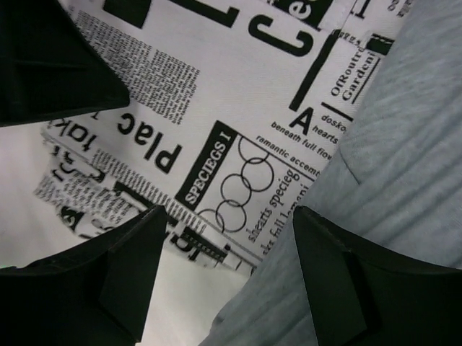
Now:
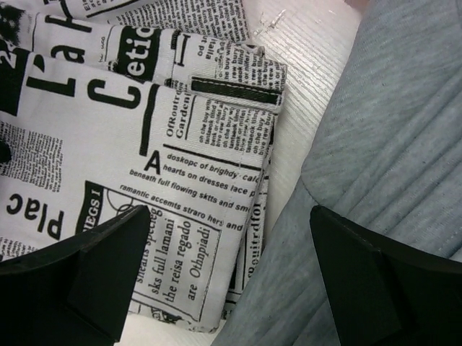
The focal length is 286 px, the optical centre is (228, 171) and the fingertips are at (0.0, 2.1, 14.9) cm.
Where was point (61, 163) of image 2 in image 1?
[192, 95]
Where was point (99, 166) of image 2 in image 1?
[238, 109]
